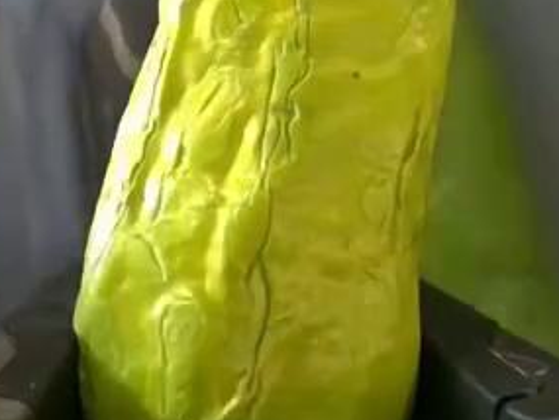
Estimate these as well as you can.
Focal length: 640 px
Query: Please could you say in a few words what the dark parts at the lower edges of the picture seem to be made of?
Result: Black plastic or metal
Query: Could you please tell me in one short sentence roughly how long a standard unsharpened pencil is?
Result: A standard unsharpened pencil is about 19 centimetres long.
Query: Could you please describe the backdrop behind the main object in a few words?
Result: Blurry, greyish and shiny-looking
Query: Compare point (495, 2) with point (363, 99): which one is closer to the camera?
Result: Point (363, 99).
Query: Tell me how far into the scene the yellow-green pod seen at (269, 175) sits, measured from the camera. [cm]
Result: About 6.7 cm.
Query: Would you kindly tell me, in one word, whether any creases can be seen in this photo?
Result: Yes
